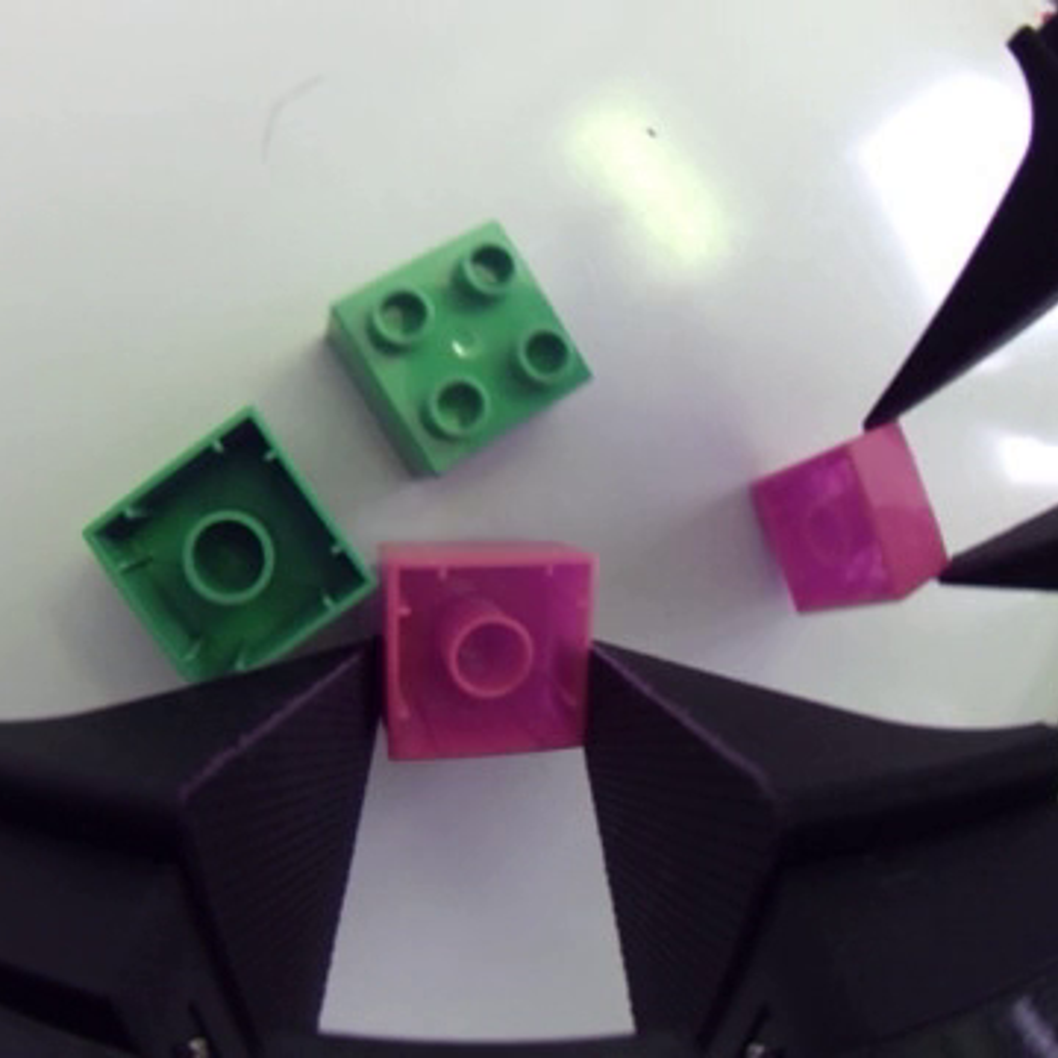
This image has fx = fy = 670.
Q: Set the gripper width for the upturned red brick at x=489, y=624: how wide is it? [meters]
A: Maybe 0.03 meters.
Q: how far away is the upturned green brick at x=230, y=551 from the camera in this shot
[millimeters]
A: 91 millimeters.
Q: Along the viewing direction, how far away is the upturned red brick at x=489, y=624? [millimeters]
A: Maybe 93 millimeters.
